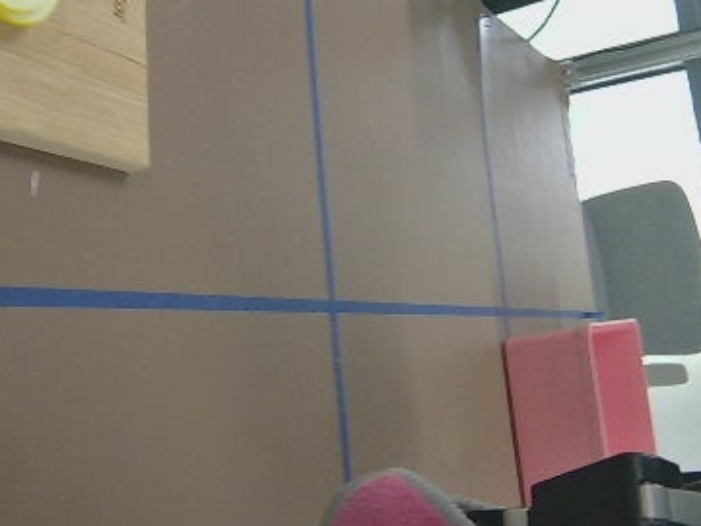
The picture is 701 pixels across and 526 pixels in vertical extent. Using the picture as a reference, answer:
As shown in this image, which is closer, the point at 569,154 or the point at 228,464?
the point at 228,464

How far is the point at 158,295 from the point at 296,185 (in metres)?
0.187

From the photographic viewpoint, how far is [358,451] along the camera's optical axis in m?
0.731

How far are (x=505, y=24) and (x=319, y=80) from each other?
558 millimetres

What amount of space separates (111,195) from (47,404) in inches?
5.02

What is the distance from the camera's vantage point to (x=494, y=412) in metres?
0.991

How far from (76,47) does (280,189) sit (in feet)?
0.736

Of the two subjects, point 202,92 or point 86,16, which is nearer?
point 86,16

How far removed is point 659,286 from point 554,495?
80.06 inches

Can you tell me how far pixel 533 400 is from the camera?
3.355 feet

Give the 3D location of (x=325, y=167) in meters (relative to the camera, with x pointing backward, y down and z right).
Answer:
(-0.743, -0.079, -0.021)

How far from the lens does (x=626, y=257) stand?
2.235 m

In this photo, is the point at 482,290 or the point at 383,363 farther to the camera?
the point at 482,290

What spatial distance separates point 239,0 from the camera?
664 mm

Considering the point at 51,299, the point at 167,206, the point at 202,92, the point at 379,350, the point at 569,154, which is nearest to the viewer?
the point at 51,299

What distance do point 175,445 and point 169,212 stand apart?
0.143 m

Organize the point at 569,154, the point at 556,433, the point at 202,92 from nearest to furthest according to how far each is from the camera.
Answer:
the point at 202,92
the point at 556,433
the point at 569,154

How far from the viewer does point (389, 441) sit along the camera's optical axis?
77.8cm

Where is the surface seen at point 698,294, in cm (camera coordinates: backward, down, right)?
(-216.3, 7.2, 81.9)

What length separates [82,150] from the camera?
1.601 ft

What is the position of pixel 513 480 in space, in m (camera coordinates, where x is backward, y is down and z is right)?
(-1.014, 0.238, 0.179)

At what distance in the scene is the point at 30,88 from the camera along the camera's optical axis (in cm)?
45.6

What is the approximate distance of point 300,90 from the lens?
0.724 m
